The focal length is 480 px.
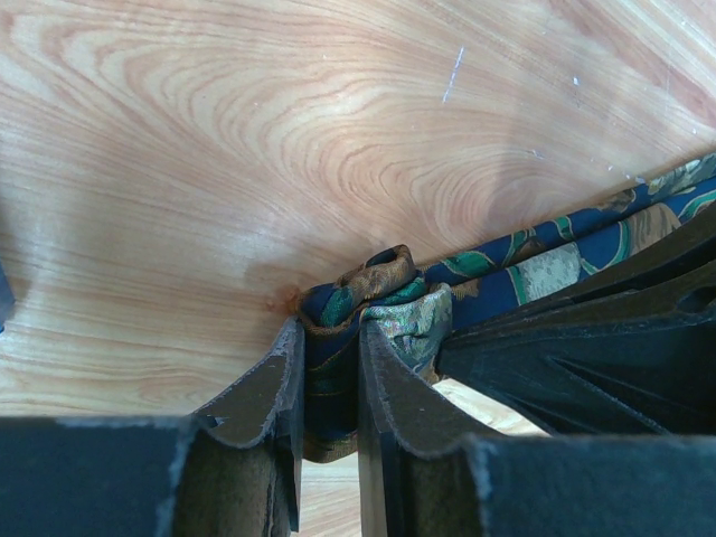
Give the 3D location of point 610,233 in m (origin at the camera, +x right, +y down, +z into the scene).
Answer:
(0.116, -0.016, 0.227)

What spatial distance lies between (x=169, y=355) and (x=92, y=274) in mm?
33

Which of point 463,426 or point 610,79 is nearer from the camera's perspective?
point 463,426

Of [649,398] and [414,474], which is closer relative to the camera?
[414,474]

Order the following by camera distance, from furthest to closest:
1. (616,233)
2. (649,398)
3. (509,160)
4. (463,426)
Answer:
(616,233) > (509,160) > (649,398) > (463,426)

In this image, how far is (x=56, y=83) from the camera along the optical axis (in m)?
0.12

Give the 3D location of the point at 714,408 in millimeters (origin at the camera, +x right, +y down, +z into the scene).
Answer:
(93, 37, 129)

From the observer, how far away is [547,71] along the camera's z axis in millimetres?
209

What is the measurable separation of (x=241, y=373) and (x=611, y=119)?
0.678 feet

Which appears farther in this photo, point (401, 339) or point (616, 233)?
point (616, 233)

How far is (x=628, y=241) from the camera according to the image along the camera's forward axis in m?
0.23

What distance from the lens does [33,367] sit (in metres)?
0.12

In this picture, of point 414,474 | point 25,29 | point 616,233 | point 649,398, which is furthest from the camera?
point 616,233

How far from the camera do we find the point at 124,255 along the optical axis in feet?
0.44

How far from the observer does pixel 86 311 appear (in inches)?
5.14

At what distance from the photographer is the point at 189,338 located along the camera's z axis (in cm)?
14.6

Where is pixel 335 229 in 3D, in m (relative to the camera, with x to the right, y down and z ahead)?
(-0.008, -0.013, 0.167)

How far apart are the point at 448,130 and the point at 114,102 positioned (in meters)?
0.12

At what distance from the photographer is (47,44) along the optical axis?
118mm

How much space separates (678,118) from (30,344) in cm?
31.1

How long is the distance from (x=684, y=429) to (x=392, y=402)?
0.315 feet

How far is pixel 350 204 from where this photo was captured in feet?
0.55

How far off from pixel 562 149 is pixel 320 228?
0.12 m
